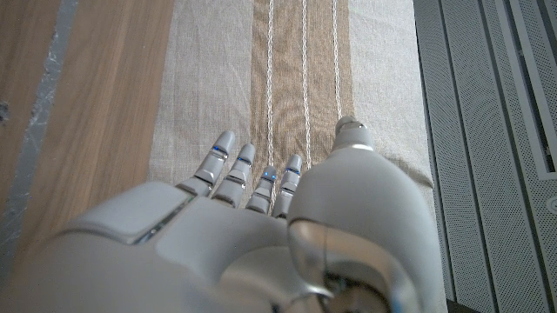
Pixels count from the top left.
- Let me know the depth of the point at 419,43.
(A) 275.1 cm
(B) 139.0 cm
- B
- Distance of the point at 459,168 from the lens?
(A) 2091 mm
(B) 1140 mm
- B
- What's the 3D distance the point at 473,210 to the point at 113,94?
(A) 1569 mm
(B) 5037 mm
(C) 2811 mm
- A
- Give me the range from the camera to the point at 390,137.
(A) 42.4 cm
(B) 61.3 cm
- B
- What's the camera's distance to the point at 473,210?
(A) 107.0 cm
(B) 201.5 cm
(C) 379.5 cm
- A
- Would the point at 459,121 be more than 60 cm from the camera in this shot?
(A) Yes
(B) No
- A
